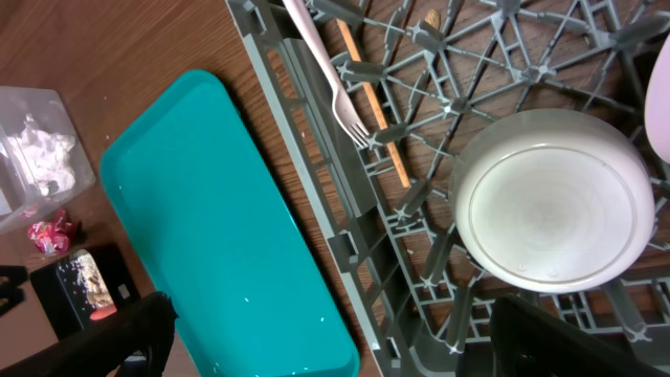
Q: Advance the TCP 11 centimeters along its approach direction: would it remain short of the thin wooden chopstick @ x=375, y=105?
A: Yes
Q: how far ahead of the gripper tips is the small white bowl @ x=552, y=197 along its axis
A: Still 10 centimeters.
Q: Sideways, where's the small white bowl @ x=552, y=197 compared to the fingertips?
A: That's 12 centimeters right.
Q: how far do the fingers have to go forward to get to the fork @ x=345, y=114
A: 23 centimeters ahead.
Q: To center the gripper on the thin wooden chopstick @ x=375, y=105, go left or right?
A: For the thin wooden chopstick @ x=375, y=105, it's right.
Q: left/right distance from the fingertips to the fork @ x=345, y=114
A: 1 centimeter right, approximately.
